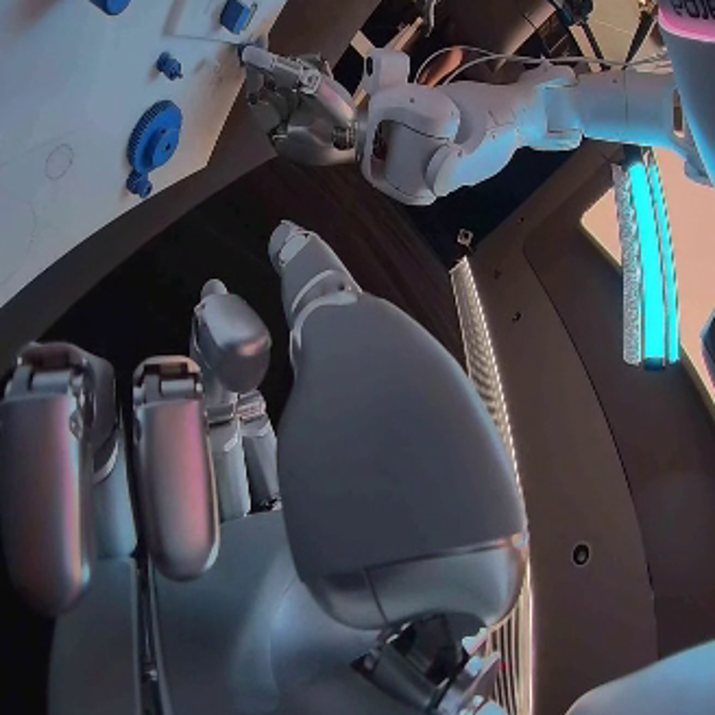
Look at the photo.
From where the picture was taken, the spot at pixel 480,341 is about 218 cm away.
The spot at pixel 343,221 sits 152 cm from the camera.
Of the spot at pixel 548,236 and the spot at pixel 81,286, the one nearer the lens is the spot at pixel 81,286.
